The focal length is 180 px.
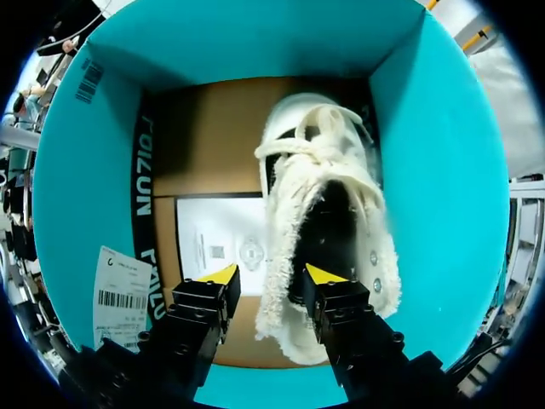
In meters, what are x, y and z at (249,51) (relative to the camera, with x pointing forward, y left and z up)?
(0.129, 0.021, 0.146)

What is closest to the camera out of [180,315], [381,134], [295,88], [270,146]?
[180,315]

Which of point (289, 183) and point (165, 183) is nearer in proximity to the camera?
point (289, 183)

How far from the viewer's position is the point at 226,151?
18.1 cm

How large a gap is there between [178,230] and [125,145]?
0.112 m

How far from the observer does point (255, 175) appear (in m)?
0.180

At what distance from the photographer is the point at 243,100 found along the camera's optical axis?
18.0 centimetres

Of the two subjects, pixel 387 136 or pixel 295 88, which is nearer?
pixel 387 136

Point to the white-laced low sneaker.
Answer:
[328,213]

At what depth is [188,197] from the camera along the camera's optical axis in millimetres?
183

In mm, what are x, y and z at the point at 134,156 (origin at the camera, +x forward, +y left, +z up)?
(147, 146, 48)

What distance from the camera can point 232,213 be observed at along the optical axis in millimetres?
182

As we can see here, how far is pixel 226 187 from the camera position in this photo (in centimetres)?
18.1

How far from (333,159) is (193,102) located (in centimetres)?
18.3

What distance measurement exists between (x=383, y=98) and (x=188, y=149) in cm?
21.4

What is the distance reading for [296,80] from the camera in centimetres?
17.7

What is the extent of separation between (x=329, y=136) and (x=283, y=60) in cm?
11.6

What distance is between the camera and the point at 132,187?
14.5 cm
